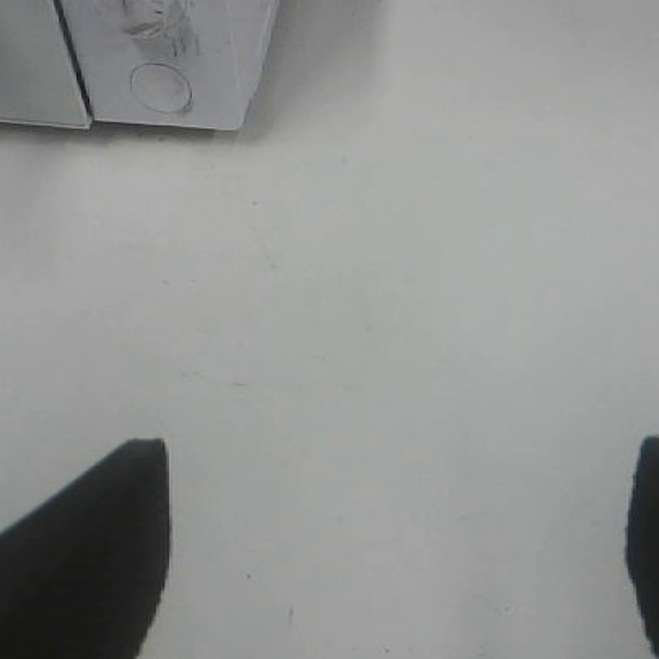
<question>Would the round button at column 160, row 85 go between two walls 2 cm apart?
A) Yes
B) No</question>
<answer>B</answer>
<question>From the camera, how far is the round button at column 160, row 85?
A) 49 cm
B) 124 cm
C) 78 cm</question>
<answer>A</answer>
